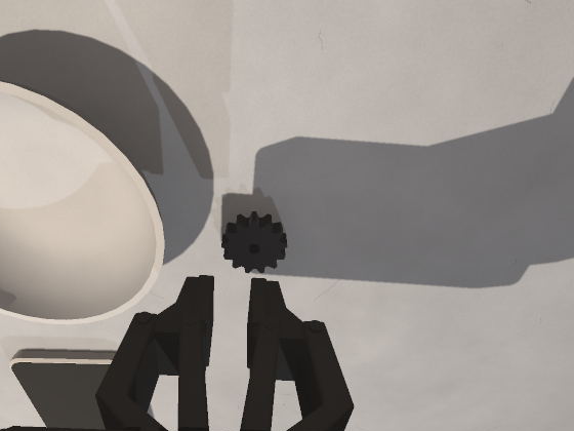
If the gripper were to line up with the phone, would it shift left or right? Left
Figure out whether the bowl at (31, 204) lies left or right of the hand. Left
Along the approach vector, what's the offset from the TCP to the gear? Roughly is fine. Don't use digits. Two centimetres
Am I, at my fingertips, closer than 20 centimetres to the surface at (327, 2)? (Y/N) Y
Lateral offset, tool tip to the gear? Roughly is fine. Don't use digits. Right: one centimetre
Is the surface at (556, 20) positioned less than 20 centimetres from the arm's fingertips? (Y/N) Y
How far off are the gripper fingertips from the surface at (101, 4)? Roughly is fine. Don't use digits. Eleven centimetres
